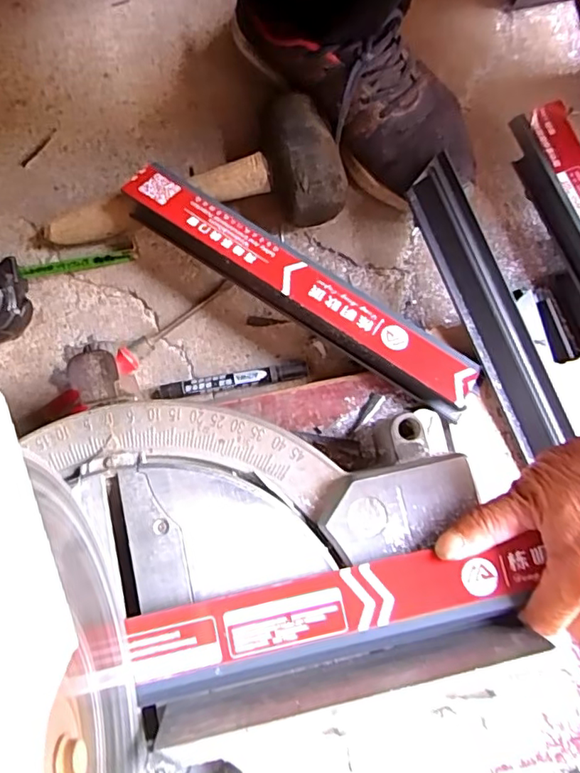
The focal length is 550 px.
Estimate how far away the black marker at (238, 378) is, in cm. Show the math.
Edge pixels: (150, 397), (307, 367)
True span across the line of sight ≈ 13.9 cm
Span in pixels = √((307 − 150)² + (397 − 367)²) = 160 px
Distance from the camera = focal length × true span / span in pixels = 550 × 13.9 / 160 = 47.8 cm
